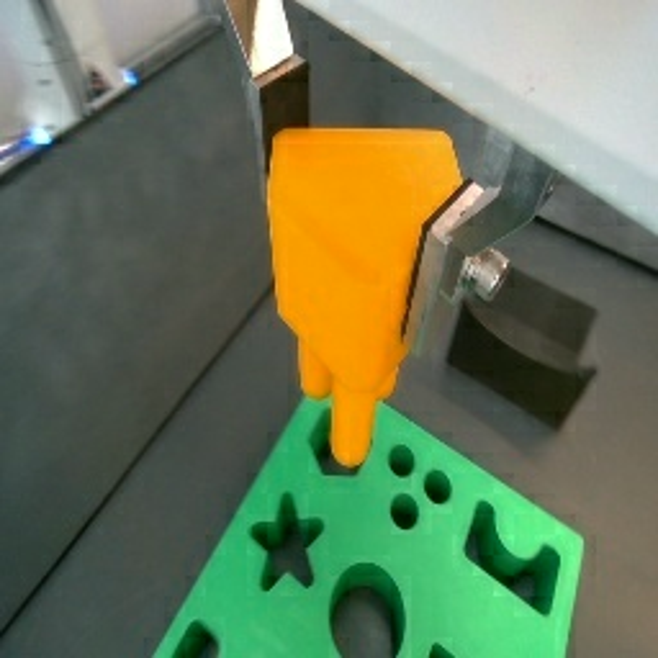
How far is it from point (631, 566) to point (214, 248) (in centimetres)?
44.6

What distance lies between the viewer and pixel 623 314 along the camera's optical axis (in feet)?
1.50

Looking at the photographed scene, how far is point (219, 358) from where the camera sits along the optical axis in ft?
1.46

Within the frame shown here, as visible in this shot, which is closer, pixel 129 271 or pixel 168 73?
pixel 129 271

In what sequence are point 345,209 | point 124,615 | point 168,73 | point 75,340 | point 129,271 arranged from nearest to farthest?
point 345,209 → point 124,615 → point 75,340 → point 129,271 → point 168,73

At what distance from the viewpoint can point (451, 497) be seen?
0.31m

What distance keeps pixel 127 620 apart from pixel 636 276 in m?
0.61

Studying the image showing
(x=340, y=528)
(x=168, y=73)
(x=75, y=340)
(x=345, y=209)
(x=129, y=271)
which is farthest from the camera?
(x=168, y=73)

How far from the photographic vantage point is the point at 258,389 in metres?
0.42

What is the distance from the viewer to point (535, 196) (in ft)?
0.29

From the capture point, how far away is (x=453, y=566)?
0.945 ft

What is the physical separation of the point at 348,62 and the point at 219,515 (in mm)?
489

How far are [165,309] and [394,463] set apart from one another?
0.827 ft

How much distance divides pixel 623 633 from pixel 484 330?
205 mm

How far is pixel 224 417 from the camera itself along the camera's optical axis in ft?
1.34

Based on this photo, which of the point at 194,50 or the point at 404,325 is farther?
the point at 194,50

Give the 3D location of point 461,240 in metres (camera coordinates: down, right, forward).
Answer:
(-0.017, 0.035, 0.100)

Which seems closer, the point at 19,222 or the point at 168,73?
the point at 19,222

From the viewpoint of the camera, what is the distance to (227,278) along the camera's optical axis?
0.45 m

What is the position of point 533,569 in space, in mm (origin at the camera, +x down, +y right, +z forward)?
(142, 168, 316)

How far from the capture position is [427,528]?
302 millimetres

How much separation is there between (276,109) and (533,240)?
0.48 m

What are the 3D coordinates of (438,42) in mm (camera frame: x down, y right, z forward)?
(-40, 21, 73)
